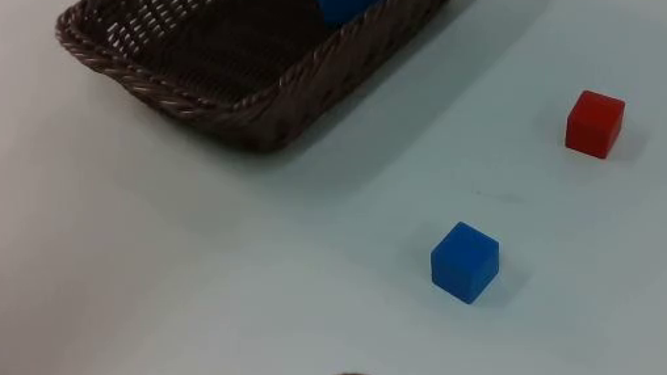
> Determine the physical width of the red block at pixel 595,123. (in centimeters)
I'd estimate 3.5 cm.
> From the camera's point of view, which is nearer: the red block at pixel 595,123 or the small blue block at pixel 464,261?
That would be the small blue block.
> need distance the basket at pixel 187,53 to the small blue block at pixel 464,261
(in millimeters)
roughly 294 mm
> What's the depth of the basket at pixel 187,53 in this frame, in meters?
Maybe 0.607 m.
